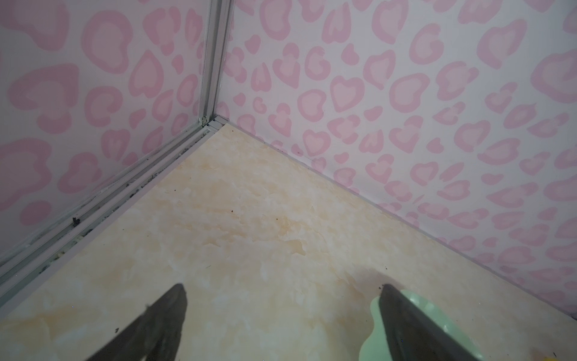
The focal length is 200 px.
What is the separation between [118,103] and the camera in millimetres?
315

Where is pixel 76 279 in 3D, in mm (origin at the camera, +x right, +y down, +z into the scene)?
(-238, 108, 233)

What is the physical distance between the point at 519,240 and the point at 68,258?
35.65 inches

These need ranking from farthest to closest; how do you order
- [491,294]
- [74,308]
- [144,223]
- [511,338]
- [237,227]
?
[491,294] → [511,338] → [237,227] → [144,223] → [74,308]

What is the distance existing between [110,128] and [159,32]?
16.4cm

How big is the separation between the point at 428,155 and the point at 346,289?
341 millimetres

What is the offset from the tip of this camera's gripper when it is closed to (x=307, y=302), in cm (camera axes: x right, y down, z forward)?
(4.1, 12.8, 22.0)

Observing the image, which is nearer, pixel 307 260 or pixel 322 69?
pixel 307 260

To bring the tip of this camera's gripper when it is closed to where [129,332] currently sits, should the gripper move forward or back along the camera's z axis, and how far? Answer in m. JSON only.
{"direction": "back", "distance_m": 0.028}

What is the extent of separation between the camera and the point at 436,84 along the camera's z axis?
389 millimetres

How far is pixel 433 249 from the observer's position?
0.52 m

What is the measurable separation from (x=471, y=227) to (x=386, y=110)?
389mm

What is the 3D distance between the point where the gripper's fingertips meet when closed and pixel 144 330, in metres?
0.05

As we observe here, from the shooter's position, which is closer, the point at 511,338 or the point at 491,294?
the point at 511,338

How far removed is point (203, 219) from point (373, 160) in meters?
0.41

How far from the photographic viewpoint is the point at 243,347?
0.822 feet

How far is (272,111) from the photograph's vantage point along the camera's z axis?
0.52m

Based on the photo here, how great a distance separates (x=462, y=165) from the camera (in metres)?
0.46

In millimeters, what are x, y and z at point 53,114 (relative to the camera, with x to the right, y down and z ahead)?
(-274, -73, 241)

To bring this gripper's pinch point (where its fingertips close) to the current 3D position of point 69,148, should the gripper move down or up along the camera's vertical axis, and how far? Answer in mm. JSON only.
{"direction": "up", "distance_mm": 91}

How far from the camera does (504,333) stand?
42.6 cm

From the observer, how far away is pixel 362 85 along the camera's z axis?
0.43 meters

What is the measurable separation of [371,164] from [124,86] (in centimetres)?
52.4

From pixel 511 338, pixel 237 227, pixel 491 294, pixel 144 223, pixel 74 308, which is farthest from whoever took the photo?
pixel 491 294

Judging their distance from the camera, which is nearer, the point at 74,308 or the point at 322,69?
the point at 74,308

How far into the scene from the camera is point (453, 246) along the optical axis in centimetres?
58.1

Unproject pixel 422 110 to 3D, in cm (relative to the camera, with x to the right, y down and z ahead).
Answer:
(29.3, -13.5, 41.9)
